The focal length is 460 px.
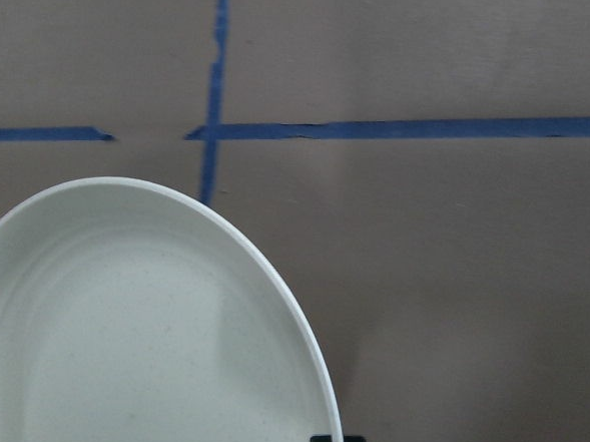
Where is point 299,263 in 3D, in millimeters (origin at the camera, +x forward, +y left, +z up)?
(264, -2, -24)

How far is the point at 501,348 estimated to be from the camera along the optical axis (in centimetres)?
22.9

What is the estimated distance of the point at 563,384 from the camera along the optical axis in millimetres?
220

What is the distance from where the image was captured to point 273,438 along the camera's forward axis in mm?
177

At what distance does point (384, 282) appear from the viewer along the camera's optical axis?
0.249m

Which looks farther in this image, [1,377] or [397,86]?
[397,86]

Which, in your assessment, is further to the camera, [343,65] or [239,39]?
[239,39]

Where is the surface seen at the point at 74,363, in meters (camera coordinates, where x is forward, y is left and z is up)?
(0.210, 0.099, -0.064)

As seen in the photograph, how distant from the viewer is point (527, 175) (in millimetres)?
233

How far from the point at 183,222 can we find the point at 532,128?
178 millimetres

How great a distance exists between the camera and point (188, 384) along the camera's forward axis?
190mm

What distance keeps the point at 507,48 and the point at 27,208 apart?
244 mm

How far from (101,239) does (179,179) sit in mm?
98

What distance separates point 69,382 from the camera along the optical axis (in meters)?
0.211

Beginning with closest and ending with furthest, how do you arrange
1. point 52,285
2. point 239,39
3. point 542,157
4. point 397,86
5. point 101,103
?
point 52,285, point 542,157, point 397,86, point 239,39, point 101,103

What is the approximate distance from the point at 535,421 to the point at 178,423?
0.166 m

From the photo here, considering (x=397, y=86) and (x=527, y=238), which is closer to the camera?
(x=527, y=238)

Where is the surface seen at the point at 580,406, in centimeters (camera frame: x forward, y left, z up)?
(21.7, -13.4, -8.7)

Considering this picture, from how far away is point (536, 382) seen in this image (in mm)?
223

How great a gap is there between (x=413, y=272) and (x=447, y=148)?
0.068 m

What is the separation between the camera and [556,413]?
0.719 feet

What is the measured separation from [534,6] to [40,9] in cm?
33.6

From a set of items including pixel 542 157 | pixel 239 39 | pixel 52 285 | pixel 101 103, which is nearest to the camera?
pixel 52 285
